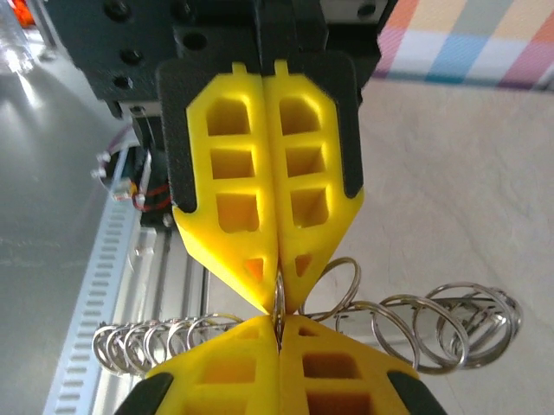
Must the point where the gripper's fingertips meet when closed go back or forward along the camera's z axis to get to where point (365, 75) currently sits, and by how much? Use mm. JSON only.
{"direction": "forward", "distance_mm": 34}

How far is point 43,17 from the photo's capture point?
576 millimetres

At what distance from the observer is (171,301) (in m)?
0.372

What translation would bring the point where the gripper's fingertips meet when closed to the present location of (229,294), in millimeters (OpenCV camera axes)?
(-50, 61, 289)

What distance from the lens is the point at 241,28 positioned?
0.297 feet

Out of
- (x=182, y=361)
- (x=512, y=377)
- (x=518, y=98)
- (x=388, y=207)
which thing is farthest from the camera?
(x=518, y=98)

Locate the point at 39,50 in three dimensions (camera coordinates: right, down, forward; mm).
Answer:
(-413, -280, 596)

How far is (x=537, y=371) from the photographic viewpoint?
372 millimetres

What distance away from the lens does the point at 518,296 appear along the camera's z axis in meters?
0.422

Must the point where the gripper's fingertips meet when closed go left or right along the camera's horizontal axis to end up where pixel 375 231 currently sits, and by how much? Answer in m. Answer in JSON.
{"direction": "right", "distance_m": 0.136}

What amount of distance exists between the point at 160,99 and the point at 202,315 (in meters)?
0.320

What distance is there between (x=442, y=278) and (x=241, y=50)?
42.4cm

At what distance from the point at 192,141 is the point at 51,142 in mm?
502

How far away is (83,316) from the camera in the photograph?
1.155 feet

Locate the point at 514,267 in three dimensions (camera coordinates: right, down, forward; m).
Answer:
(0.321, 0.078, 0.448)

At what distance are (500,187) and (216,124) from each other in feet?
1.908

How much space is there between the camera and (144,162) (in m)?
0.483

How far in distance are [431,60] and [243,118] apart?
75.6 cm

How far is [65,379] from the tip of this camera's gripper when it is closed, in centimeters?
32.6

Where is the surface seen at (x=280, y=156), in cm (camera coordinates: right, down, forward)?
(0.2, -1.3, 8.7)

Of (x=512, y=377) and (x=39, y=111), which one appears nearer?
(x=512, y=377)

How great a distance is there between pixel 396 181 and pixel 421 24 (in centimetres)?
34.7

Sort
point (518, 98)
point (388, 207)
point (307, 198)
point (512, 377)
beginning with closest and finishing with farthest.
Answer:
point (307, 198)
point (512, 377)
point (388, 207)
point (518, 98)

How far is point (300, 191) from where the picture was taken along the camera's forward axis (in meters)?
0.088

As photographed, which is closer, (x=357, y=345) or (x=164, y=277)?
(x=357, y=345)

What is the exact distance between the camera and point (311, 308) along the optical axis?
1.273 ft

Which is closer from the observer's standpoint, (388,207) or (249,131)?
(249,131)
